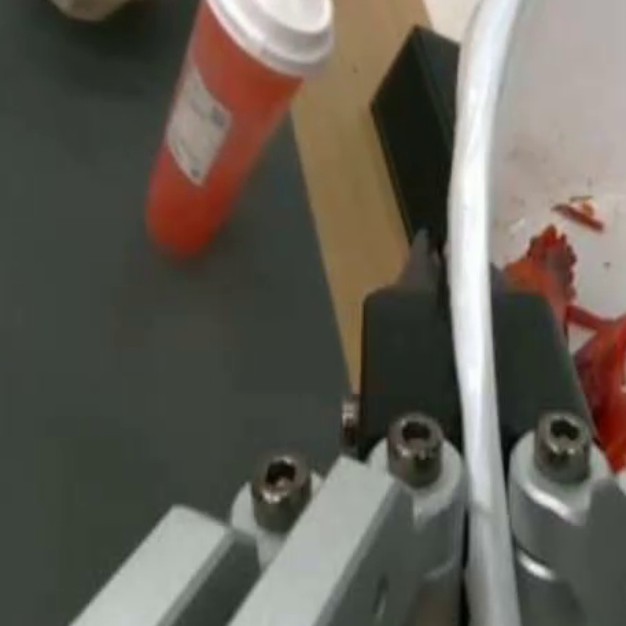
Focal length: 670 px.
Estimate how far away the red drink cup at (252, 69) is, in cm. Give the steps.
Actual span: about 7.8 cm
Endpoints: (186, 54), (302, 81)
Span in the image = sqrt((302 - 186)^2 + (81 - 54)^2) = 119 px
Distance from the camera = focal length * actual span / span in the image = 670 * 7.8 / 119 = 43.9 cm
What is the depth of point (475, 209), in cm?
11.3
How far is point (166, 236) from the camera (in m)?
0.511
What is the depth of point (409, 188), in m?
0.691
